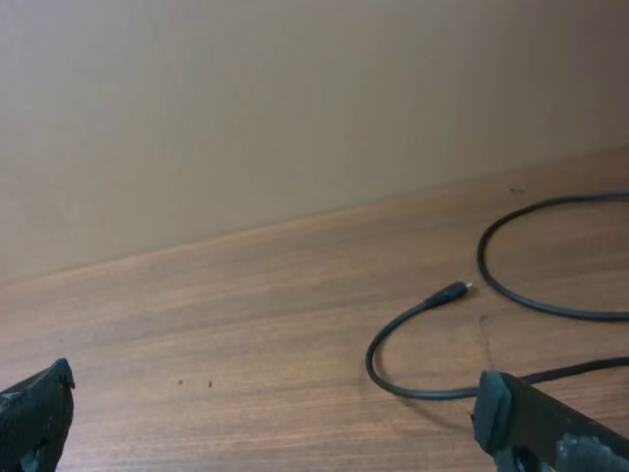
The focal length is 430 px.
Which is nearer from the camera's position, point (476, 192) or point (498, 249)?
point (498, 249)

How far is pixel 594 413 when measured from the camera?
0.888 feet

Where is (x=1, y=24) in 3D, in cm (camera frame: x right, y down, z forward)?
(-41.3, -28.1, 52.4)

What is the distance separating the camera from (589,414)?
10.65 inches

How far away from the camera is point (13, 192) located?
641mm

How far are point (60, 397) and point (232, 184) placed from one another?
55.3 cm

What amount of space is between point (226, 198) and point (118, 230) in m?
0.19

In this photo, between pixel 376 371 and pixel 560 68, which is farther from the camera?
pixel 560 68

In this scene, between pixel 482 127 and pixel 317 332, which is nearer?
pixel 317 332

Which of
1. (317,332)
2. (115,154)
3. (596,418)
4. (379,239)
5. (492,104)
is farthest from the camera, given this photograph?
(115,154)

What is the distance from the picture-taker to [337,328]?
0.40 metres

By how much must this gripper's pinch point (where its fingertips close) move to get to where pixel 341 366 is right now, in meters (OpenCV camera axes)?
(0.029, 0.073, 0.259)

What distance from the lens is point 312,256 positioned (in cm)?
52.9

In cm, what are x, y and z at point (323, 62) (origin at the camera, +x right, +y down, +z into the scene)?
(1.0, -22.1, 54.1)

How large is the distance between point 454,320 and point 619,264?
0.15 metres

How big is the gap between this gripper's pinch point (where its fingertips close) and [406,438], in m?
0.22

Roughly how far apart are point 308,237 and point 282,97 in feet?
0.62

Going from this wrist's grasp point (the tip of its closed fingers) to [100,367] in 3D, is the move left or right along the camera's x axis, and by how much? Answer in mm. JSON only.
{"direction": "left", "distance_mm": 219}

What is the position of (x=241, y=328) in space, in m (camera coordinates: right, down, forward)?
(-0.075, 0.095, 0.433)

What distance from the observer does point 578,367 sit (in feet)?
0.99

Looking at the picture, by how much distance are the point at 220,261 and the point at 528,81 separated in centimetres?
45.6

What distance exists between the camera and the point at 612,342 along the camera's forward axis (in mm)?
313

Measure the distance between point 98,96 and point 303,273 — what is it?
37.9 centimetres

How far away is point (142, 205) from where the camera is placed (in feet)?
2.12

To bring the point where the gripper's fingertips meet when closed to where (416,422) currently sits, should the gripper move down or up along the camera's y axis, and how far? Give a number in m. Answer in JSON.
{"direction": "down", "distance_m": 0.091}

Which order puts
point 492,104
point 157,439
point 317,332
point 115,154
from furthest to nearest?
point 115,154 > point 492,104 > point 317,332 > point 157,439

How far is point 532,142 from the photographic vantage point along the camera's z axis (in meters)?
0.58
